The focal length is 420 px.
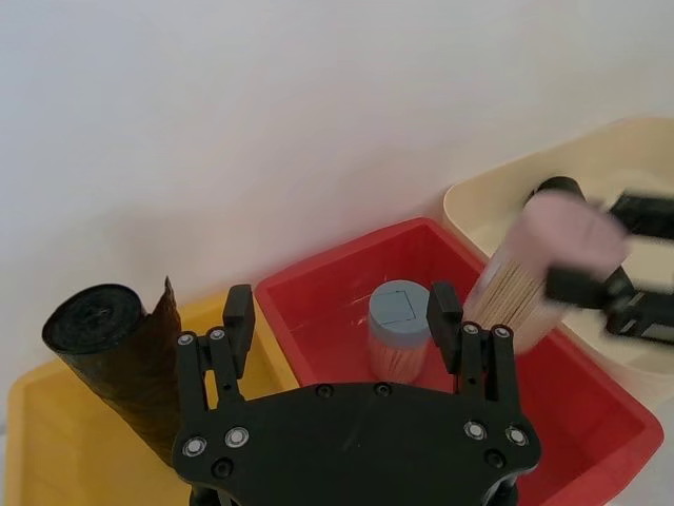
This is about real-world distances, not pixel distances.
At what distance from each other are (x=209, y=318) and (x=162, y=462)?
111 mm

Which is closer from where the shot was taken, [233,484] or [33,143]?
[233,484]

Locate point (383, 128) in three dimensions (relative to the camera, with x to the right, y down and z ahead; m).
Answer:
(0.040, -0.106, 0.347)

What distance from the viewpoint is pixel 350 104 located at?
0.318m

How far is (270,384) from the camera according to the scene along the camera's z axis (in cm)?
35.2

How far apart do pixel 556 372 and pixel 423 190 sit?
20.4 centimetres

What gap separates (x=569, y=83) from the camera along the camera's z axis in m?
0.430

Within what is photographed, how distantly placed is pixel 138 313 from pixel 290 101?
17.6 cm

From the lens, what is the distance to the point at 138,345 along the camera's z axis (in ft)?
0.657

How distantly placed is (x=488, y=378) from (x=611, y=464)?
18.3cm

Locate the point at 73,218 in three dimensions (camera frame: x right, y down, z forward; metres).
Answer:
(-0.168, -0.023, 0.263)

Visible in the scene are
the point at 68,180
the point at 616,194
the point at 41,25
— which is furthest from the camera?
the point at 616,194

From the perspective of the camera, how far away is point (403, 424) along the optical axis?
0.105m

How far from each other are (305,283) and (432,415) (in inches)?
10.52

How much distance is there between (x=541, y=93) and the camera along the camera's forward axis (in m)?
0.418

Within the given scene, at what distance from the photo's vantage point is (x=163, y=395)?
230mm

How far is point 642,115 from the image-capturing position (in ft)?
1.686

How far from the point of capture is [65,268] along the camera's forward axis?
0.278 meters

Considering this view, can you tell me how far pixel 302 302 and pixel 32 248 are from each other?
0.207 meters

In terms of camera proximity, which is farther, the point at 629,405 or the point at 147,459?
the point at 147,459

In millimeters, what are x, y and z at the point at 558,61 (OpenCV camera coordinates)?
(219, -189, 402)

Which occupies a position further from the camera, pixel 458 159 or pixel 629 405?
pixel 458 159

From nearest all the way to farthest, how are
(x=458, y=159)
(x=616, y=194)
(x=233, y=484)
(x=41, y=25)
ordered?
(x=233, y=484)
(x=41, y=25)
(x=458, y=159)
(x=616, y=194)
